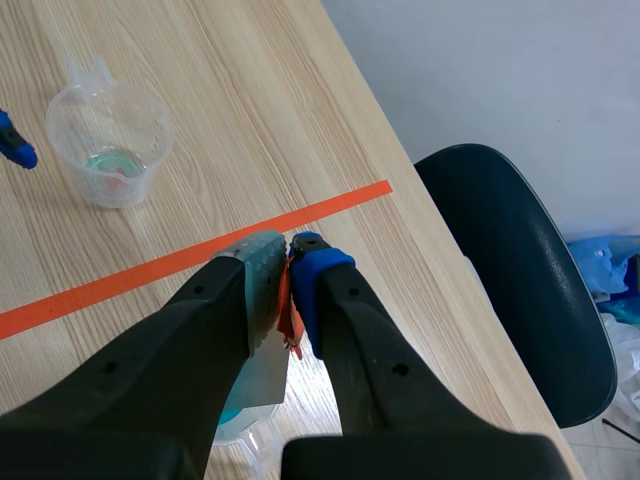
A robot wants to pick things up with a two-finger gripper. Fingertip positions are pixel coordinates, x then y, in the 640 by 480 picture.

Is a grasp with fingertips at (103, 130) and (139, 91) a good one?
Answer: Yes

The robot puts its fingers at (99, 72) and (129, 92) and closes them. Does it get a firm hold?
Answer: No

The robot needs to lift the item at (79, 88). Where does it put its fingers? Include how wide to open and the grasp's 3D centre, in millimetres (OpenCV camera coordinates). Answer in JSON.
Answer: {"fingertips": [[35, 135], [79, 137]], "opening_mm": 31, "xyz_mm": [-222, -84, 321]}

